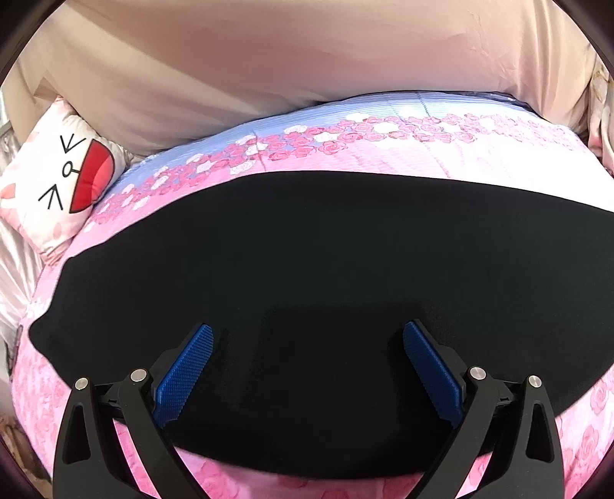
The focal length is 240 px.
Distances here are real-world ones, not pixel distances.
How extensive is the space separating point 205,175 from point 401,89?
374 millimetres

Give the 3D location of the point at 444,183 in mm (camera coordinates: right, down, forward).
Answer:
(115, -64, 171)

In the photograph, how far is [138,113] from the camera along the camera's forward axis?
1.124 feet

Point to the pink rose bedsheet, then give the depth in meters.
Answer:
(422, 153), 0.236 meters

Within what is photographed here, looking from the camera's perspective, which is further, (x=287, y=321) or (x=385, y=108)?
(x=385, y=108)

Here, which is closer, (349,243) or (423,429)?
(423,429)

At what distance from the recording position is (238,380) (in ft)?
0.384

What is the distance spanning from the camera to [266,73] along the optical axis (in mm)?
306

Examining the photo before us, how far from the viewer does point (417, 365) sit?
93 mm

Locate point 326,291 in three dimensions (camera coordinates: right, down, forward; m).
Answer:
(0.010, 0.019, 0.135)

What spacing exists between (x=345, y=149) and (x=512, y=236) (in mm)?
211

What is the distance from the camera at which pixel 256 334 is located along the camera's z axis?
0.426 ft

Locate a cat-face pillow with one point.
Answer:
(58, 184)

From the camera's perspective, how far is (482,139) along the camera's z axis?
239 millimetres

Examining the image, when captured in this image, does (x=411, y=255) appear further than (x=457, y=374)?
Yes

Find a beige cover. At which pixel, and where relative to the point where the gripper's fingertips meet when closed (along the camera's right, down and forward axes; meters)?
(269, 57), offset (-0.061, -0.351, 0.143)

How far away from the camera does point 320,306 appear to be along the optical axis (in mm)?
131

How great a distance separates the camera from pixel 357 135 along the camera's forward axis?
0.292 m

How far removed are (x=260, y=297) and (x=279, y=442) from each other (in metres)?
0.085

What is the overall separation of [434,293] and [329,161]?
19.4 centimetres
